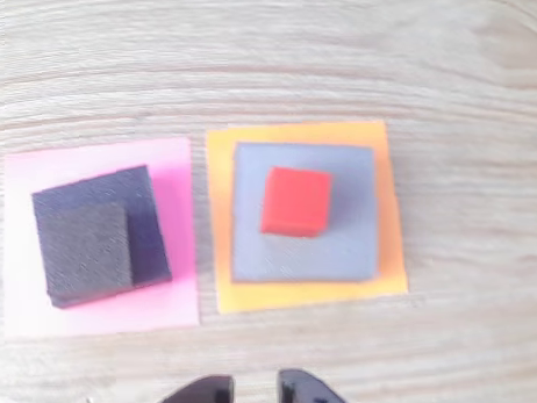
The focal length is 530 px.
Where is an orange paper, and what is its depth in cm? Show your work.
Location: (391, 282)
Edge pixels: (294, 124), (314, 302)
Apparent size = sqrt((314 - 294)**2 + (302 - 124)**2) = 179 px
Real size ~ 11.0 cm
Distance = focal length * real size / apparent size = 530 * 11.0 / 179 = 32.6 cm
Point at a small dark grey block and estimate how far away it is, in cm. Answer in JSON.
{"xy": [87, 253], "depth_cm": 26.7}
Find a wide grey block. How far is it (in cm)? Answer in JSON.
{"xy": [359, 247], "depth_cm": 29.6}
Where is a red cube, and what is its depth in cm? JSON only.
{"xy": [295, 201], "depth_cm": 27.6}
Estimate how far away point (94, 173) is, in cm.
31.5
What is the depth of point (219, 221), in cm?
30.8
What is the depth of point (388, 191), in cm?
31.8
